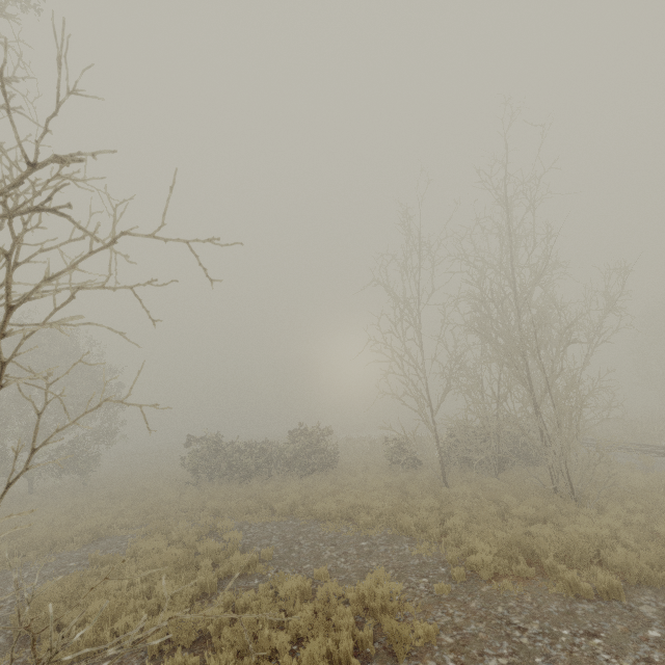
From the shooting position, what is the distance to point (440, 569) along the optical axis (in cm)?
877

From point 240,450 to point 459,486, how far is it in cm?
1540

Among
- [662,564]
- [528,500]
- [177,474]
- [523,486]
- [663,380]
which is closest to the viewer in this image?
[662,564]

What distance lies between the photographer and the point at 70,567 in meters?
11.1

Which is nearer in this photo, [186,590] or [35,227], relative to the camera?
[35,227]

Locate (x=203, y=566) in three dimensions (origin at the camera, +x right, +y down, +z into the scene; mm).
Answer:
(-3562, 6452, 9156)

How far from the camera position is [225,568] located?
31.5 ft

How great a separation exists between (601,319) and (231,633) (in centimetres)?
1884

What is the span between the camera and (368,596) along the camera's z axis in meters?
7.37

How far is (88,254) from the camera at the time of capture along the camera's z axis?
7.96 feet

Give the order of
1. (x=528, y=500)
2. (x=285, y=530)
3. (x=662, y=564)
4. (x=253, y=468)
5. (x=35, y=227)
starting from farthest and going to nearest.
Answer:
(x=253, y=468) → (x=285, y=530) → (x=528, y=500) → (x=662, y=564) → (x=35, y=227)

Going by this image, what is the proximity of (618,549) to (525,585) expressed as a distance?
8.73 feet

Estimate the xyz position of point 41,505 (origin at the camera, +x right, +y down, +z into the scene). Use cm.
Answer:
(-1739, 1032, 1984)

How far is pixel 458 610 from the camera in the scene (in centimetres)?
700

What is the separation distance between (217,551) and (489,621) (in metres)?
8.21

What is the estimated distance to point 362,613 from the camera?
23.2 ft

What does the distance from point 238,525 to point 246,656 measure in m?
8.48

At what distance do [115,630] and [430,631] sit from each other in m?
6.18

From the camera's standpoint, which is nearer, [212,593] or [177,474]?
[212,593]

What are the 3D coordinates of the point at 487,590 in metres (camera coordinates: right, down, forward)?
(3.56, 5.92, 7.62)

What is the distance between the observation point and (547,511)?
36.1 feet

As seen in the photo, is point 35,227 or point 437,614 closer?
point 35,227

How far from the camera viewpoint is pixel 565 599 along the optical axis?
23.2 feet
